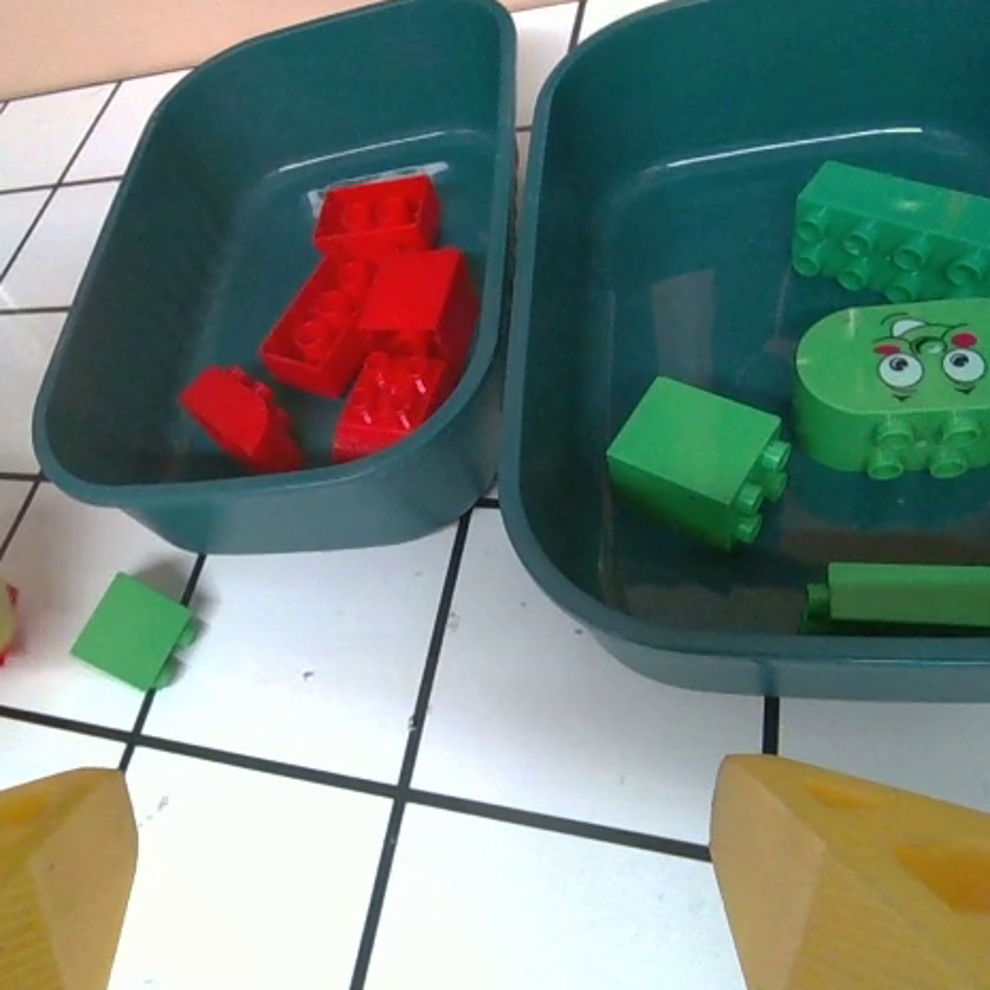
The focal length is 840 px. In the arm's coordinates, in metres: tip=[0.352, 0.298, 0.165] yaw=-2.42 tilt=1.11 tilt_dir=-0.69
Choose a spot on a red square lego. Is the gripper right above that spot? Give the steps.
Red square lego: pixel (380, 218)
Going straight down, the gripper lands at: (605, 966)
Error right in the image ≈ -0.048 m
Error up in the image ≈ 0.275 m
Image right, in the arm's axes = (cos(yaw), sin(yaw)) = (cos(-2.42), sin(-2.42)) = (-0.751, -0.661)
Image up, in the arm's axes = (-sin(yaw), cos(yaw)) = (0.661, -0.751)
Move = error right × image right + error up × image up = -0.048 × (-0.751, -0.661) + 0.275 × (0.661, -0.751) = (0.218, -0.175) m
Goal = tip + move = (0.352, 0.298) + (0.218, -0.175) = (0.570, 0.123) m
Length of the move = √(0.218² + (-0.175)²) = 0.280 m
Lined up (within 0.02 m)? 0.280 ≥ 0.02, so no
